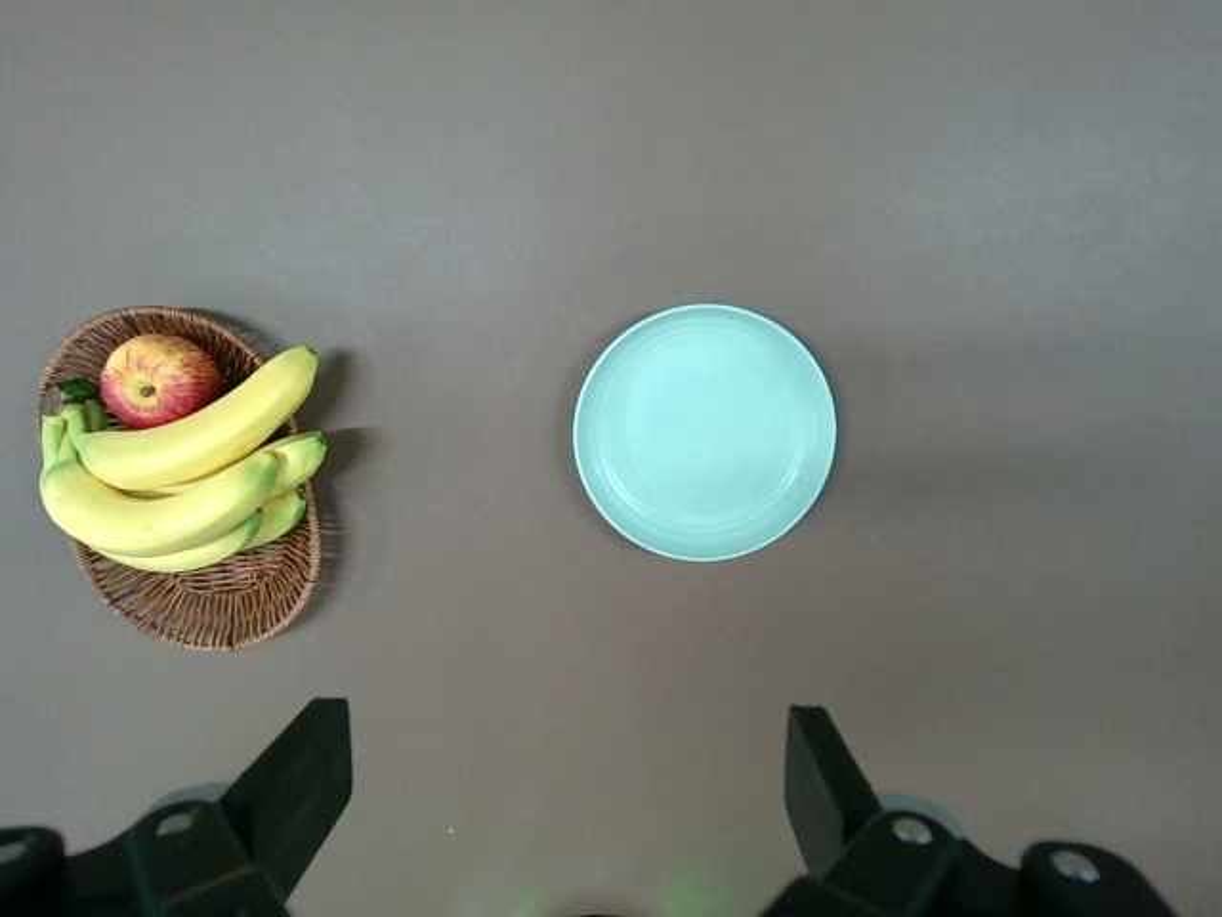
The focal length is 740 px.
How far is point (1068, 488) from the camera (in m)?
0.588
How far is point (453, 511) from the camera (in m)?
0.608
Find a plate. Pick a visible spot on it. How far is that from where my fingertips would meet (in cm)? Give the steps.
Where the fingertips would meet: at (570, 746), depth ≈ 16.4 cm
Plate: at (707, 411), depth ≈ 57.9 cm
Ahead = object depth - fingertip depth = 57.9 - 16.4 = 41.5 cm
Right of the fingertips ≈ 8.1 cm
Down from the fingertips ≈ -10.5 cm
Distance = √(ahead² + right² + down²) = √(41.5² + 8.1² + (-10.5)²) = 43.6 cm
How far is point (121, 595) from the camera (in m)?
0.605
